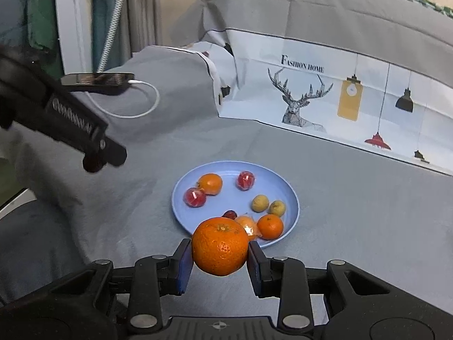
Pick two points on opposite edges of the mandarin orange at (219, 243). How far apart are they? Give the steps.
Real size ≈ 3.3 cm
Edge pixels: (215, 275), (224, 216)
Size in the image = √((224 − 215)² + (275 − 216)²) = 60 px
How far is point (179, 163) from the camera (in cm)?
49.6
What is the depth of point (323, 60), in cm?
63.5
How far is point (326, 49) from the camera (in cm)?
62.0
